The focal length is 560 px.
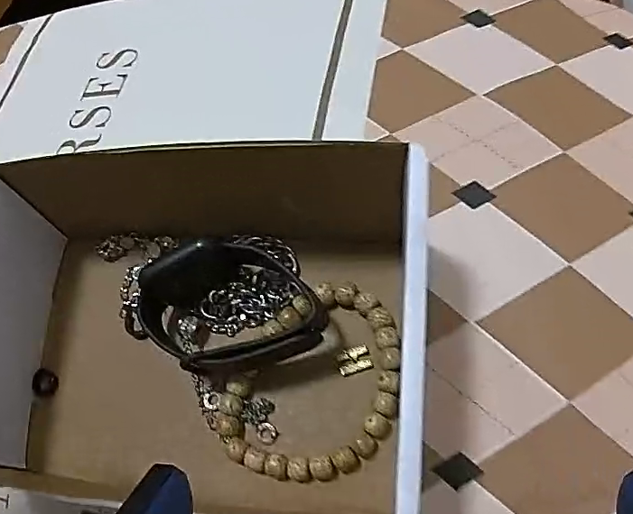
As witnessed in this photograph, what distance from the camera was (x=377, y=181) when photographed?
0.198 metres

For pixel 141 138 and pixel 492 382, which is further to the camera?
pixel 141 138

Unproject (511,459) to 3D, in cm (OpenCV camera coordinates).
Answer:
(7.4, 7.8, 19.4)

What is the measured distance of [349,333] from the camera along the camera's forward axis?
224 mm

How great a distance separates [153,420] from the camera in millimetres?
222

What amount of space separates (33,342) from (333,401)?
14.6 centimetres

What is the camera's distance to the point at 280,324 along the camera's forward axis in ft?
0.740

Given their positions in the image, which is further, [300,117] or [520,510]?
[300,117]

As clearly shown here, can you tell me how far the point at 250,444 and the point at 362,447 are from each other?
45 millimetres

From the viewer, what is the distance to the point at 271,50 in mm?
301

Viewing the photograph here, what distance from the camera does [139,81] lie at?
308mm

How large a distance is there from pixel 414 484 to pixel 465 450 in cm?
7.6

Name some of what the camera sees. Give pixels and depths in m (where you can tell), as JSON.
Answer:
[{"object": "open cardboard box", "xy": [417, 336], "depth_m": 0.149}, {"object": "wooden bead bracelet", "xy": [354, 417]}, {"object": "table", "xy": [544, 264], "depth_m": 0.225}, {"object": "black smartwatch", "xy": [188, 274], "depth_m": 0.217}, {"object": "small dark bead", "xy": [47, 381], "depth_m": 0.234}]

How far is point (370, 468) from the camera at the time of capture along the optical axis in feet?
0.653

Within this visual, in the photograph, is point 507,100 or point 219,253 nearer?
point 219,253

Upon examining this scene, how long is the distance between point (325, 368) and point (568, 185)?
139 mm

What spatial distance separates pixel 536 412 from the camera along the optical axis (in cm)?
20.0

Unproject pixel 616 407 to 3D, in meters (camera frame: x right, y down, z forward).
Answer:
(0.120, 0.059, 0.195)
